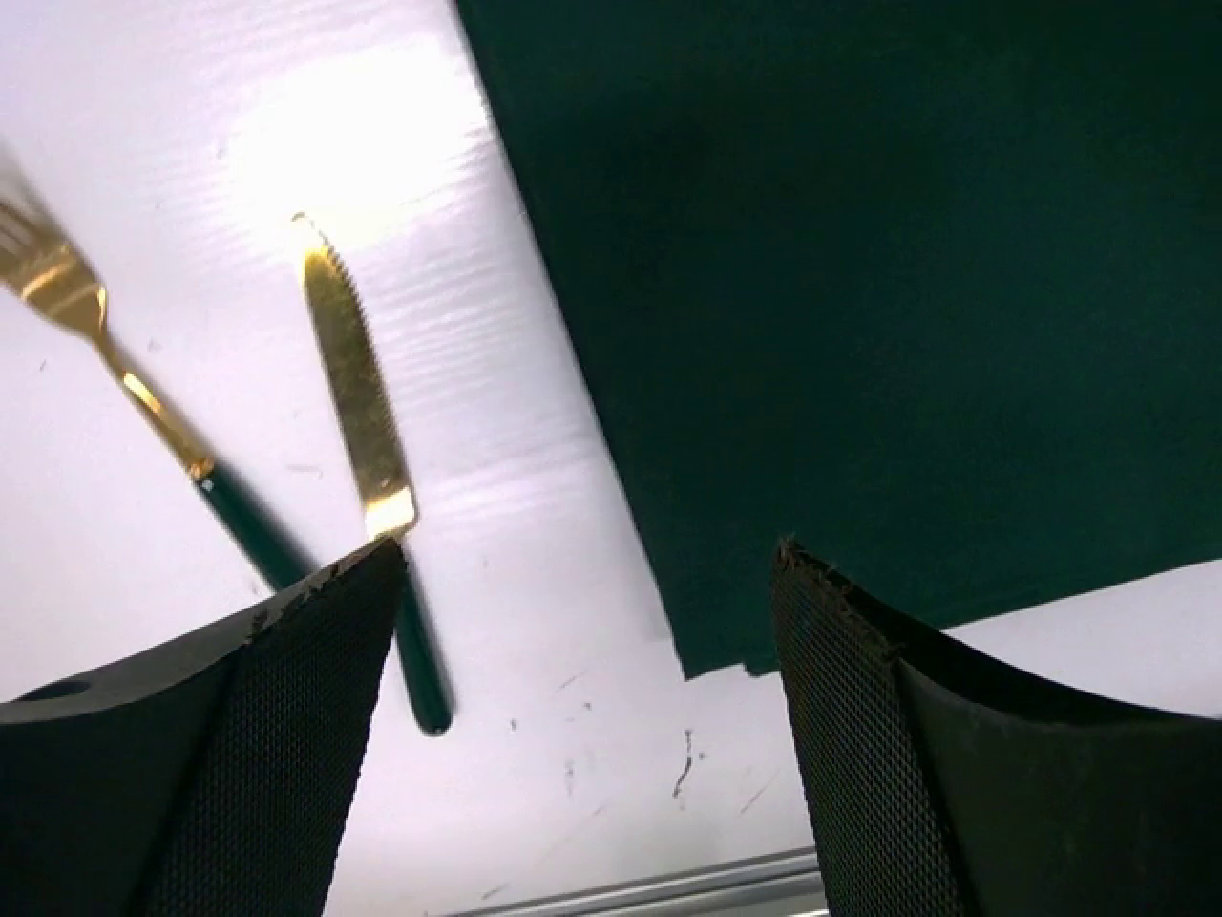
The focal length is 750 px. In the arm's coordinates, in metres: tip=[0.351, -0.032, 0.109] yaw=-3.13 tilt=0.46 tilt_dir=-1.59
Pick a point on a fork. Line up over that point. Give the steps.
Fork: at (44, 268)
Going straight down, the gripper lands at: (589, 396)
Gap right in the image ≈ -0.159 m
Gap up in the image ≈ 0.039 m
Image right, in the arm's axes = (cos(yaw), sin(yaw)) = (cos(-3.13), sin(-3.13)) = (-1.000, -0.012)
Image up, in the arm's axes = (-sin(yaw), cos(yaw)) = (0.012, -1.000)
Move = gap right · image right + gap up · image up = -0.159 · (-1.000, -0.012) + 0.039 · (0.012, -1.000) = (0.159, -0.037) m
Target = tip + move = (0.351, -0.032) + (0.159, -0.037) = (0.510, -0.069) m
Length of the move = √(0.159² + (-0.037)²) = 0.163 m
Already lined up (within 0.02 m)? 0.163 ≥ 0.02, so no
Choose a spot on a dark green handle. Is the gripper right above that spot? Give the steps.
Dark green handle: at (277, 558)
Going straight down, the gripper lands at: (589, 396)
Gap right in the image ≈ -0.109 m
Gap up in the image ≈ -0.061 m
Image right, in the arm's axes = (cos(yaw), sin(yaw)) = (cos(-3.13), sin(-3.13)) = (-1.000, -0.012)
Image up, in the arm's axes = (-sin(yaw), cos(yaw)) = (0.012, -1.000)
Move = gap right · image right + gap up · image up = -0.109 · (-1.000, -0.012) + (-0.061) · (0.012, -1.000) = (0.108, 0.062) m
Target = tip + move = (0.351, -0.032) + (0.108, 0.062) = (0.459, 0.030) m
Length of the move = √(0.108² + 0.062²) = 0.125 m
Lined up (within 0.02 m)? 0.125 ≥ 0.02, so no
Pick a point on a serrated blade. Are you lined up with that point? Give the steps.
Serrated blade: at (358, 392)
Going straight down, the gripper lands at: (589, 396)
Gap right in the image ≈ -0.073 m
Gap up in the image ≈ 0.000 m
Image right, in the arm's axes = (cos(yaw), sin(yaw)) = (cos(-3.13), sin(-3.13)) = (-1.000, -0.012)
Image up, in the arm's axes = (-sin(yaw), cos(yaw)) = (0.012, -1.000)
Move = gap right · image right + gap up · image up = -0.073 · (-1.000, -0.012) + 0.000 · (0.012, -1.000) = (0.073, 0.001) m
Target = tip + move = (0.351, -0.032) + (0.073, 0.001) = (0.424, -0.031) m
Length of the move = √(0.073² + 0.001²) = 0.073 m
Lined up (within 0.02 m)? 0.073 ≥ 0.02, so no
